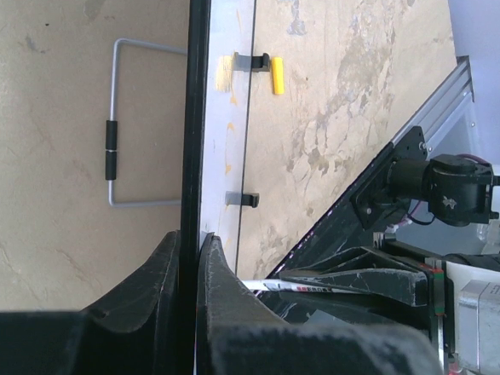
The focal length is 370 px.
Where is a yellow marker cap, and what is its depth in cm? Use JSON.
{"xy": [276, 60], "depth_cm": 42.4}
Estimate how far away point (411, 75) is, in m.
0.60
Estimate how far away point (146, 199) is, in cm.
36.5
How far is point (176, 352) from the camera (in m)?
0.10
